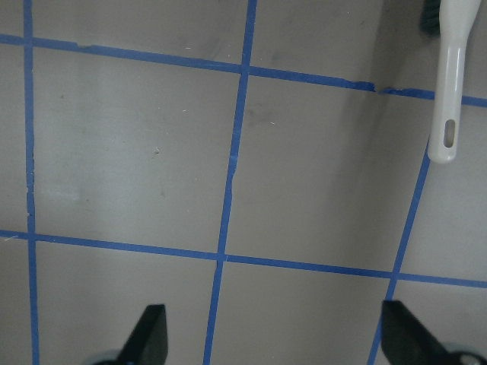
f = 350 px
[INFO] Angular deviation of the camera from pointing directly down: 16°
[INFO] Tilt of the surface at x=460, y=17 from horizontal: 9°
